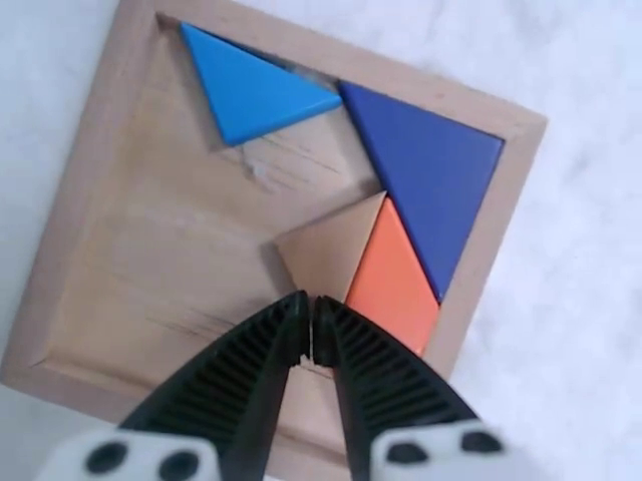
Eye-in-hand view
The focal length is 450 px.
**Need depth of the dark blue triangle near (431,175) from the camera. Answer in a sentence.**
In camera coordinates, the dark blue triangle near (431,175) has a depth of 5.0 in.

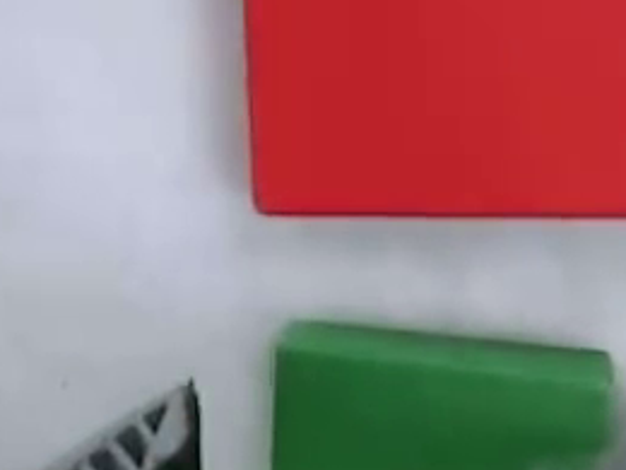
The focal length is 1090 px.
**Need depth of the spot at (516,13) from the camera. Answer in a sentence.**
In camera coordinates, the spot at (516,13) has a depth of 4.0 in.

